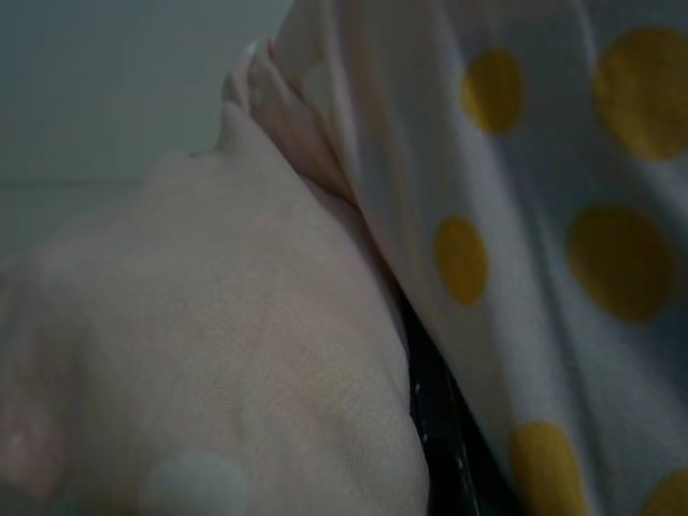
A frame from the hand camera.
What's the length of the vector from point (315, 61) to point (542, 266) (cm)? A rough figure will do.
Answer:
6 centimetres
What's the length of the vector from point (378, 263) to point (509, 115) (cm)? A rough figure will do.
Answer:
3 centimetres
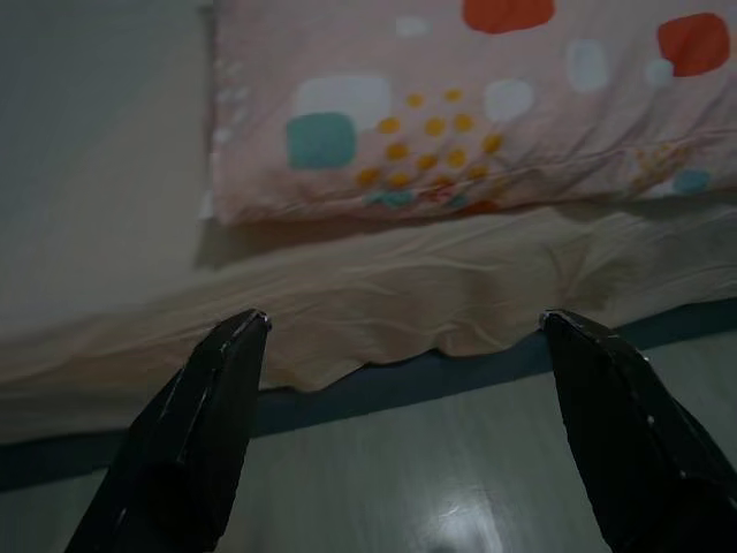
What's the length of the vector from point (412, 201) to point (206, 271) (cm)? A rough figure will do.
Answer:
20 centimetres
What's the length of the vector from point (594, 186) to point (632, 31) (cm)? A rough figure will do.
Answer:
13 centimetres
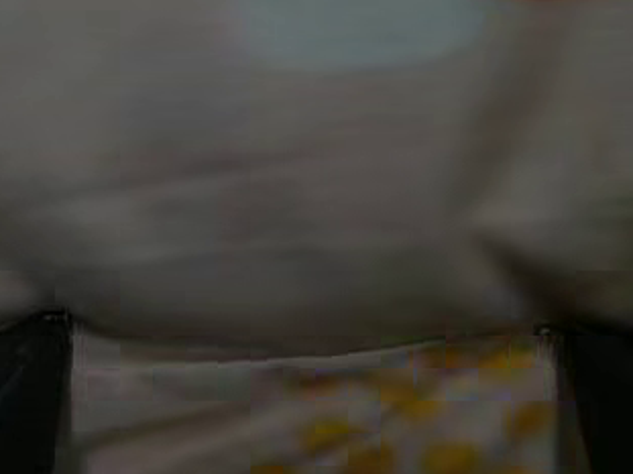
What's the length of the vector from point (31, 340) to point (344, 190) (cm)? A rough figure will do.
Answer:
4 centimetres
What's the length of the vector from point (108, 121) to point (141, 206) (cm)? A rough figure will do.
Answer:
1 centimetre
